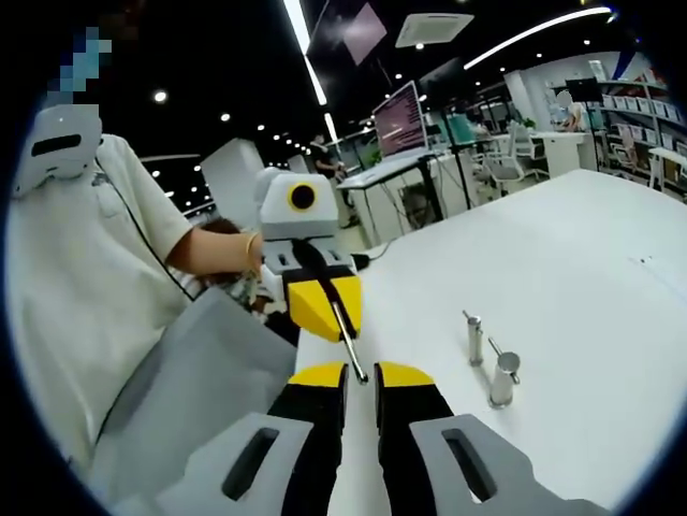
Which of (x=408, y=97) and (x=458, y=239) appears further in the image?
(x=408, y=97)

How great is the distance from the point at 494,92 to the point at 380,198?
515.8cm

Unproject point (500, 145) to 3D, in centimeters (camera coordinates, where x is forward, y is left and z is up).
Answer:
(279.4, -239.3, 191.8)

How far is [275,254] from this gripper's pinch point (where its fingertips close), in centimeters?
11.7

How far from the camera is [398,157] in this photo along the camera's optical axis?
0.767 metres

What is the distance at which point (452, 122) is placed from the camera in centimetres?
150.0

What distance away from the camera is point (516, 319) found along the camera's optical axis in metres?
0.223

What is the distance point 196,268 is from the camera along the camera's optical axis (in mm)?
312

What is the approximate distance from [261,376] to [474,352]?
280 millimetres

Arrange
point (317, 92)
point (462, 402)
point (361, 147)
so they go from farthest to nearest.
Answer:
point (361, 147)
point (317, 92)
point (462, 402)

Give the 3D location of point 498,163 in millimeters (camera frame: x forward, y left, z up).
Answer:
(1918, -1546, 1061)

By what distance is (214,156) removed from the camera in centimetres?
381.2

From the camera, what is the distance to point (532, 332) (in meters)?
0.195

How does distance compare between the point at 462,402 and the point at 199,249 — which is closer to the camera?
the point at 462,402

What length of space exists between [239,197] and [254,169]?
0.678 m

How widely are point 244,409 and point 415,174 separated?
82.26 inches

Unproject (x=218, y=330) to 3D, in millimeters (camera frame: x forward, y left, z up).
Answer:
(263, 187, -93)

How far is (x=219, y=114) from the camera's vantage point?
2.862 metres

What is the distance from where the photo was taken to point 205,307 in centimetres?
26.4

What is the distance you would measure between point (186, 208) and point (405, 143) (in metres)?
5.928

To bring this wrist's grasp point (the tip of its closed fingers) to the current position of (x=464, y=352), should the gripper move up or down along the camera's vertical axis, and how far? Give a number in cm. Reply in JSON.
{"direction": "down", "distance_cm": 4.0}

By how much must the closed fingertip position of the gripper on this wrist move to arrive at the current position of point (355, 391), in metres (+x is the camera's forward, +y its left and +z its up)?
(0.109, 0.003, -0.088)

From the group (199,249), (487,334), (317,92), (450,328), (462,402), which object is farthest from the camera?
(317,92)

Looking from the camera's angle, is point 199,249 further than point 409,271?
No

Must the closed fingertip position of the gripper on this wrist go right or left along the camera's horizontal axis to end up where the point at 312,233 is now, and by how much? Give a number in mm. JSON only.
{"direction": "left", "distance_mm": 45}

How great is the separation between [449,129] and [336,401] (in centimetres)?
199.7

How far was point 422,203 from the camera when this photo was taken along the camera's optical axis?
2.526 m
